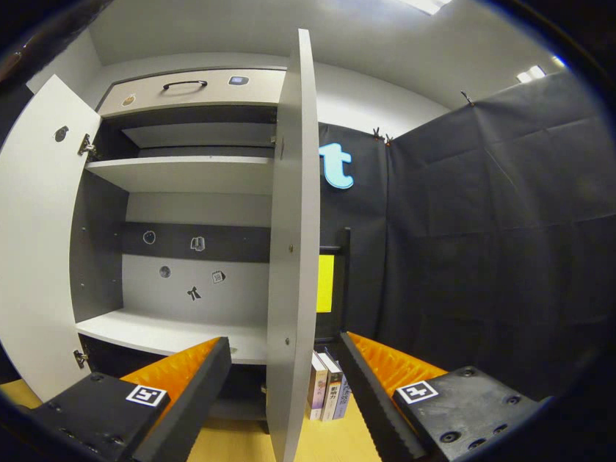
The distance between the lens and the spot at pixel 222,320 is 67.5 centimeters.
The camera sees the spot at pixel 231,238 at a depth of 71.8 centimeters.
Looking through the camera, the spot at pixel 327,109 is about 128.5 centimeters away.
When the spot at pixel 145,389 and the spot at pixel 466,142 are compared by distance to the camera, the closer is the spot at pixel 145,389.
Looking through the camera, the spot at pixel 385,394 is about 7.0 centimeters away.
